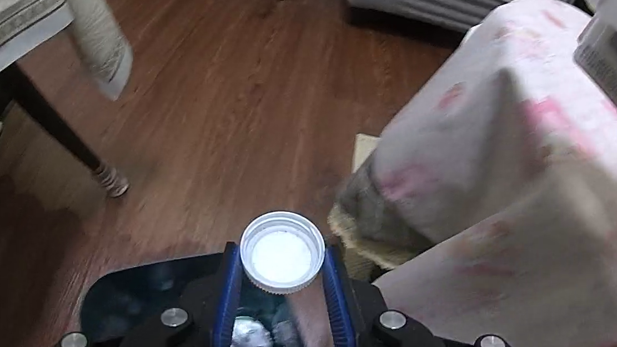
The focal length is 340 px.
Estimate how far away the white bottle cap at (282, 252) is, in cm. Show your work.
Physical span ≈ 3.3 cm
Edge pixels: (282, 211), (282, 294)
Span in pixels = 294 - 211 = 83 px
Depth = focal length * physical span / span in pixels = 340 * 3.3 / 83 = 13.5 cm
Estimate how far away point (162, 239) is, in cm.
63.6
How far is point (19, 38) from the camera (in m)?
0.262
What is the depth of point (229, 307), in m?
0.089
